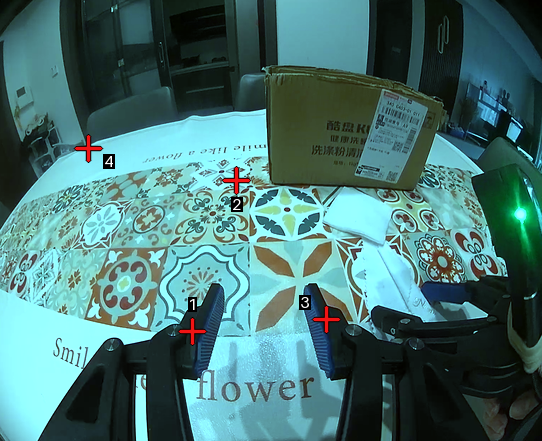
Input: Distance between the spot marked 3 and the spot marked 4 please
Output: Approximately 84 centimetres.
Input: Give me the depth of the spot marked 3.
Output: Approximately 8 centimetres.
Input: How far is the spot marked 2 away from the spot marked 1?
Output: Approximately 26 centimetres.
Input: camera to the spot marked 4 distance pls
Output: Approximately 53 centimetres.
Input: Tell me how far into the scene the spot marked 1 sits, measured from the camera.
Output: Approximately 8 centimetres.
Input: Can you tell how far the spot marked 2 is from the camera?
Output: Approximately 31 centimetres.
